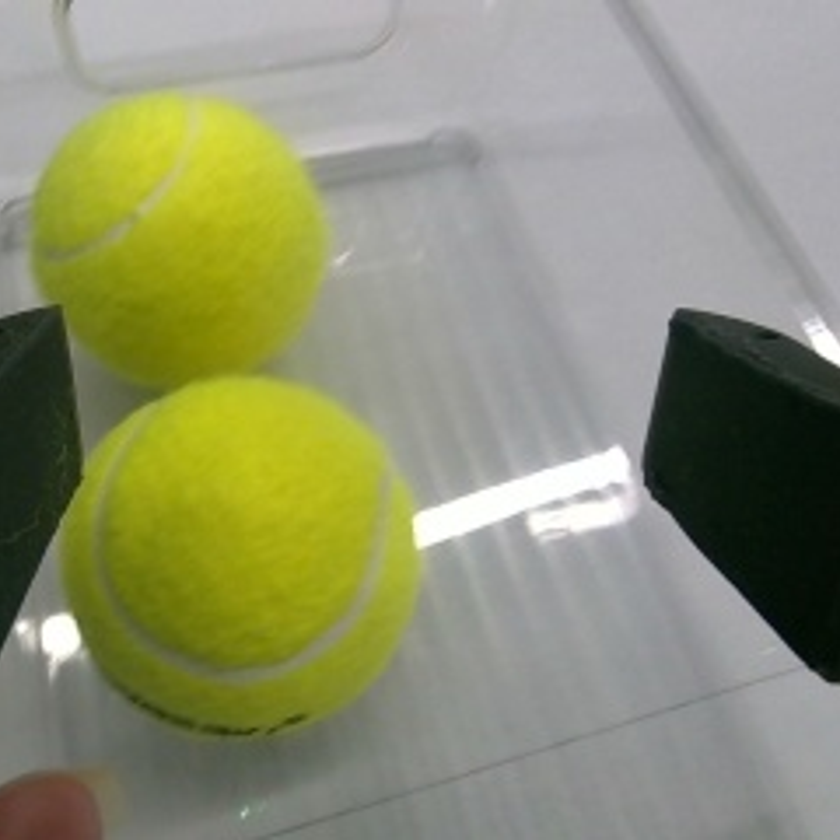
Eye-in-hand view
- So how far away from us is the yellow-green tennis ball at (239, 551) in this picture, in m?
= 0.122
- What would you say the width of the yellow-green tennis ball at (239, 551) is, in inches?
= 2.5
